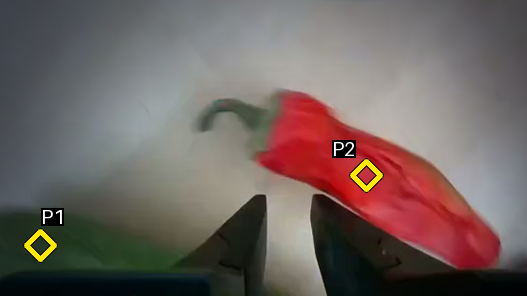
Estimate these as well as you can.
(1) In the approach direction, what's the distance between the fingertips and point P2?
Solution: 2.1 cm
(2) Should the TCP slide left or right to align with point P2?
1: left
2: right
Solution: 2
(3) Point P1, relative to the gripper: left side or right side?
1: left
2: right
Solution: 1
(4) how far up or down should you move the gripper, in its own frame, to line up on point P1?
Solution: 1.2 cm down
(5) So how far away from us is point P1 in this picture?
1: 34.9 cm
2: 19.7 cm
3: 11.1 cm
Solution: 3
